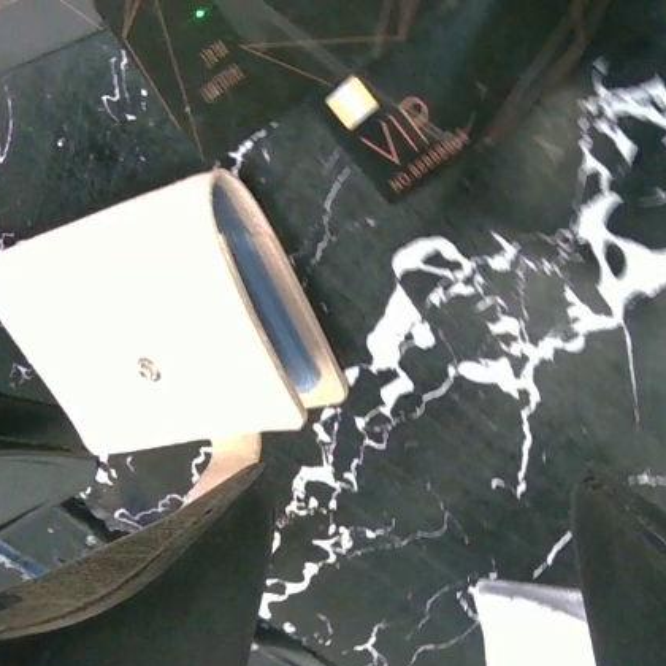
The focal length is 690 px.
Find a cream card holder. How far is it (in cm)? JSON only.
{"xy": [154, 313], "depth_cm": 19.7}
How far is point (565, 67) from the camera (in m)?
0.149
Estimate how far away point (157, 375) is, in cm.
21.3
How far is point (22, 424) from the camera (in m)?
0.263
